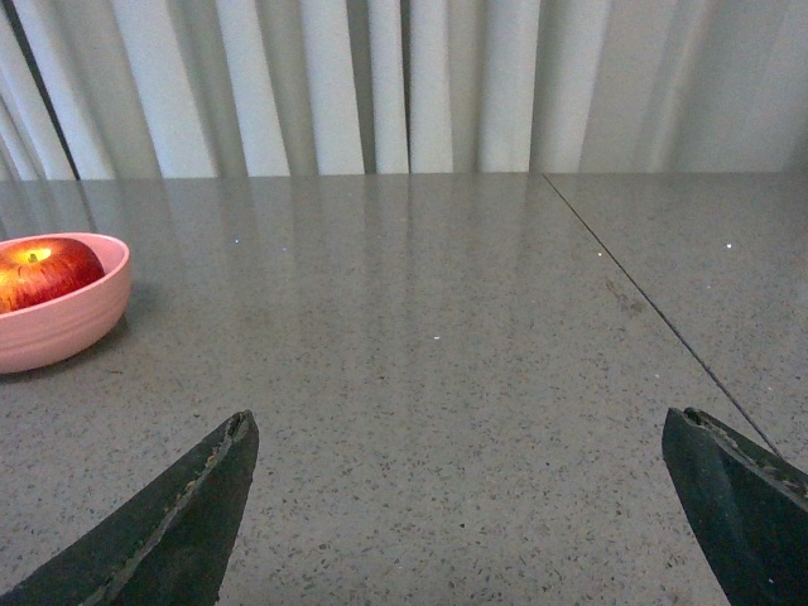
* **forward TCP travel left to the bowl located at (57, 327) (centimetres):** 17.6
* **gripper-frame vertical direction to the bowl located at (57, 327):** down
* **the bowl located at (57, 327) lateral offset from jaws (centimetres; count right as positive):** -21.6
